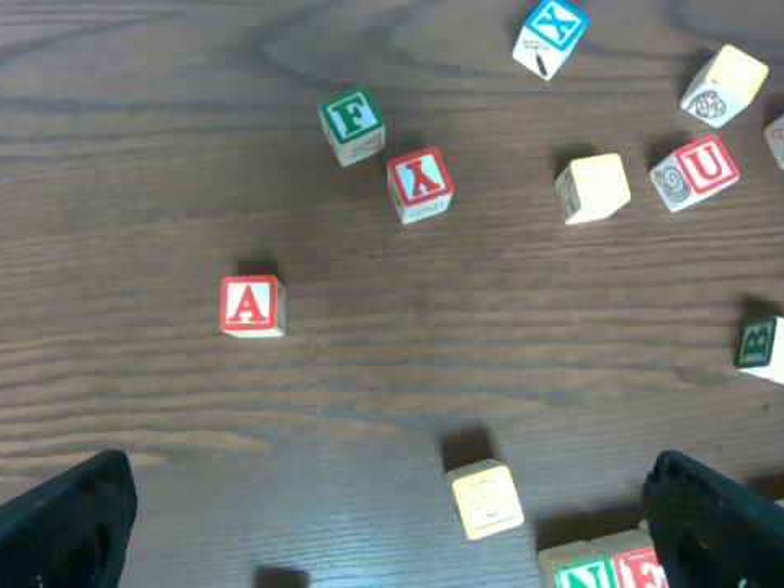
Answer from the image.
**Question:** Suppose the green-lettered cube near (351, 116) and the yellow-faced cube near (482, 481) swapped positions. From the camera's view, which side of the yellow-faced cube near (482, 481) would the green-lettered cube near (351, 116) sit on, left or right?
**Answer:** Right

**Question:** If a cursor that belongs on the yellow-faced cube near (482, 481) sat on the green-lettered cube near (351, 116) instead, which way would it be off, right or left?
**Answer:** Left

